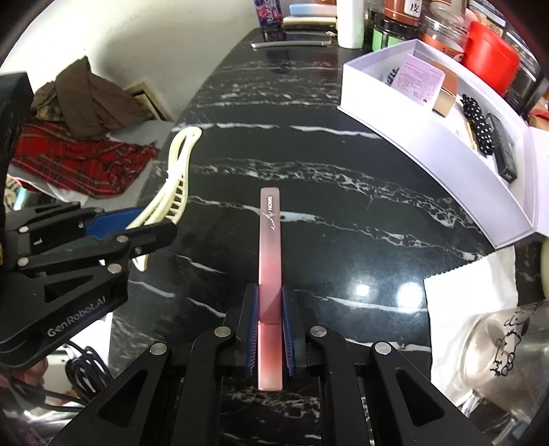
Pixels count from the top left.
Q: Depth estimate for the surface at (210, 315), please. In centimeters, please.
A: 15.0 cm
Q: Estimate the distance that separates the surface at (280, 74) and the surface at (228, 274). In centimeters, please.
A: 25.8 cm
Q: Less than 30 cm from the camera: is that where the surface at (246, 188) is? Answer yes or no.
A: yes
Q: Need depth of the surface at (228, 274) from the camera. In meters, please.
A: 0.157 m
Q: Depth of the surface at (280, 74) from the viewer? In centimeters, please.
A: 22.5 cm
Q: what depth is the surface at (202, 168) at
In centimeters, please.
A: 19.3 cm
